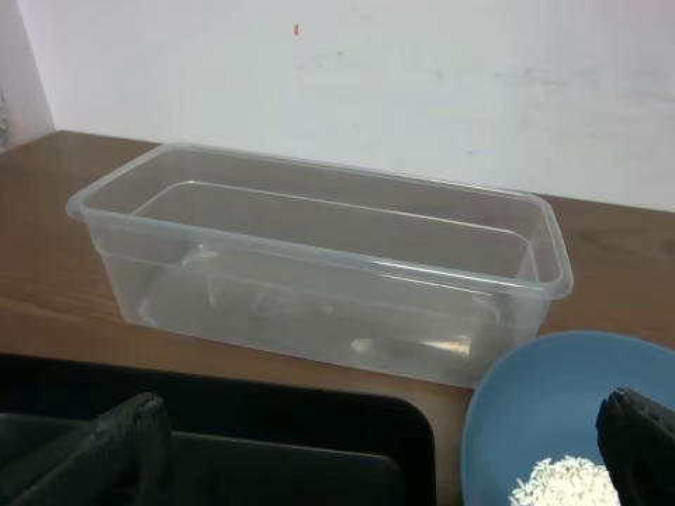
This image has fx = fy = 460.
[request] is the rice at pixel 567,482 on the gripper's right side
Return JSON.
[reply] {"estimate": true}
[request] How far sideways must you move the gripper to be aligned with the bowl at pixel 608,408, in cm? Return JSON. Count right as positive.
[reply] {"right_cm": 4.7}
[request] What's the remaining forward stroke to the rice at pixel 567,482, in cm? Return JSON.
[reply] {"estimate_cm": 9.1}
